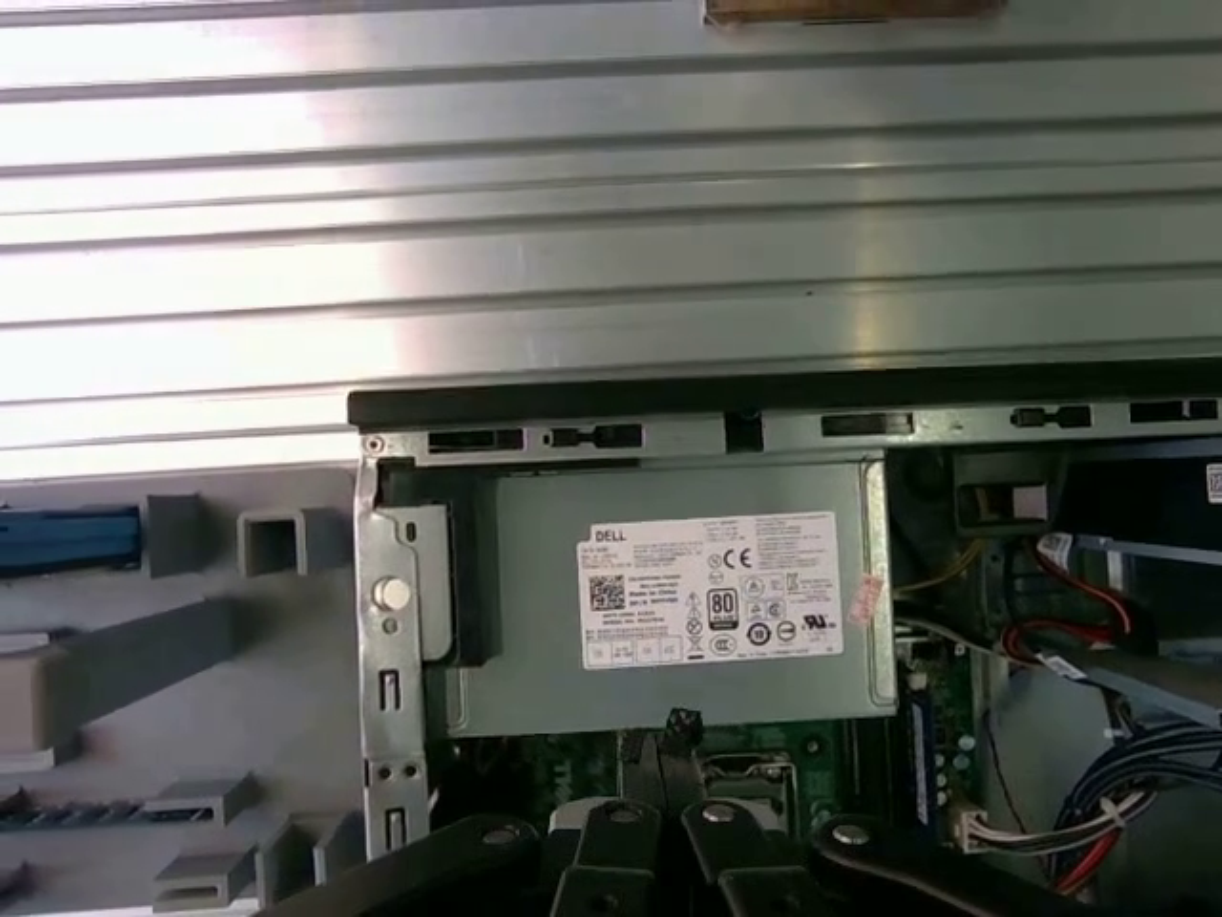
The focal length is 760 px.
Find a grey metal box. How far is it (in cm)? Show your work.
Position in the image: (531, 688)
Edge pixels: (500, 603), (885, 583)
Apparent size = √((885 - 500)² + (603 - 583)²) = 386 px
True size ≈ 11.4 cm
Depth = focal length × true size / apparent size = 760 × 11.4 / 386 = 22.4 cm
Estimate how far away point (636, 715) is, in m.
0.222
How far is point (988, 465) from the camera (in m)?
0.227
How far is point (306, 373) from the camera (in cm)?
38.0
